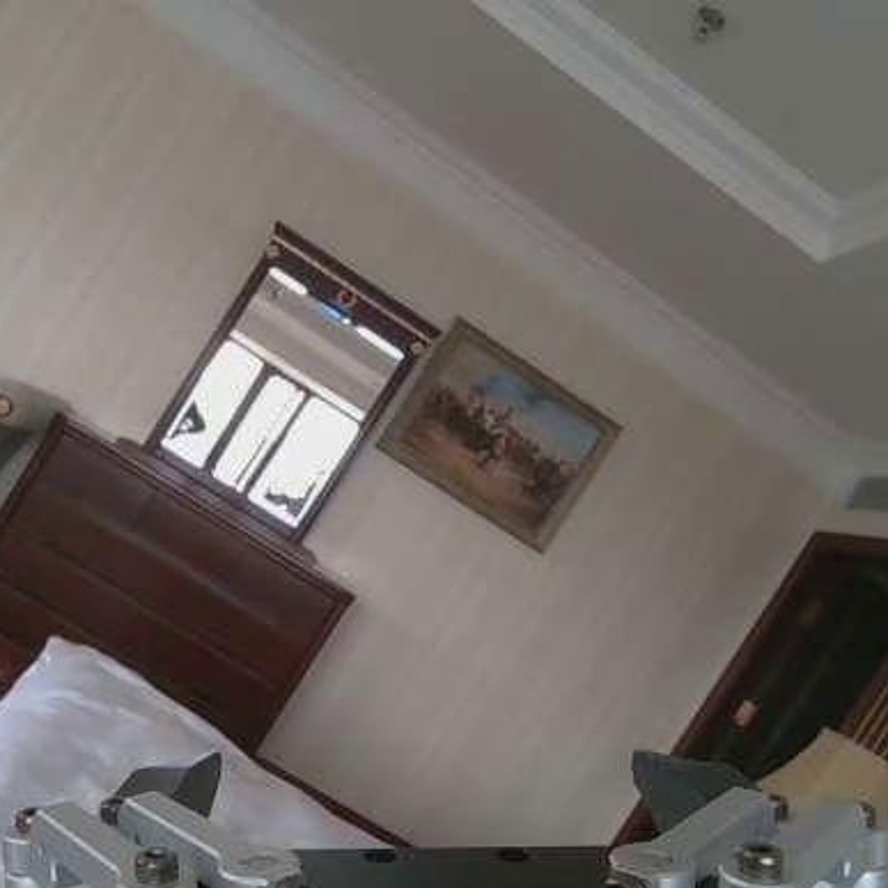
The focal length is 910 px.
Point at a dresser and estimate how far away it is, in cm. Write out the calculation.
Location: (108, 551)
Edges: (7, 503), (301, 678)
Span in pixels = √((301 − 7)² + (678 − 503)²) = 342 px
True span ≈ 113.0 cm
Distance = focal length × true span ÷ span in pixels = 910 × 113.0 ÷ 342 = 300.7 cm
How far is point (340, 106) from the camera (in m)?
3.370
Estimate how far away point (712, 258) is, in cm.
302.0
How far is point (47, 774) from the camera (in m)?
1.140
